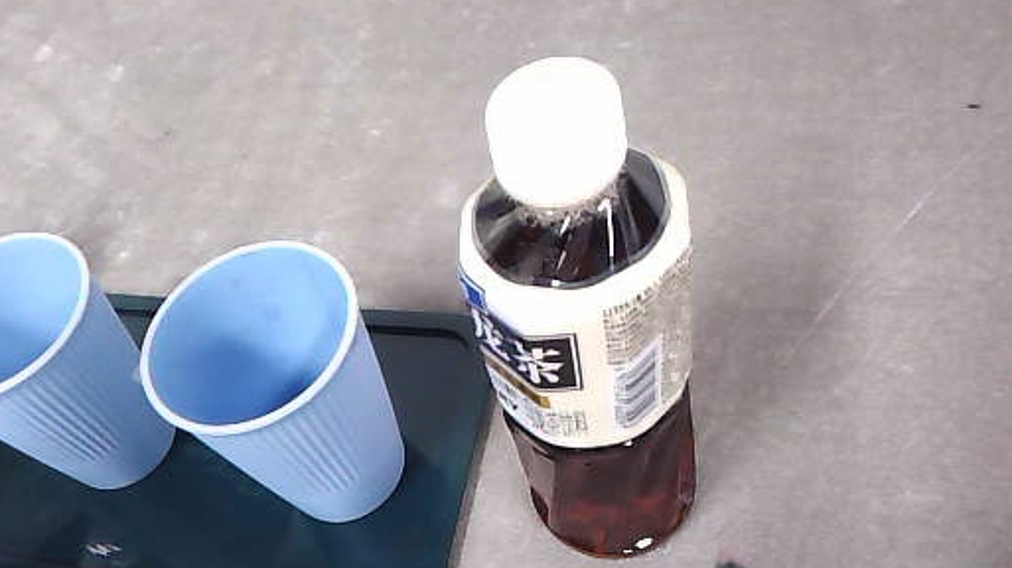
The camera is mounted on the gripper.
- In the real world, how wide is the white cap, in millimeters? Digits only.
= 30
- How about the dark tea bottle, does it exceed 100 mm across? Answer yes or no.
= No.
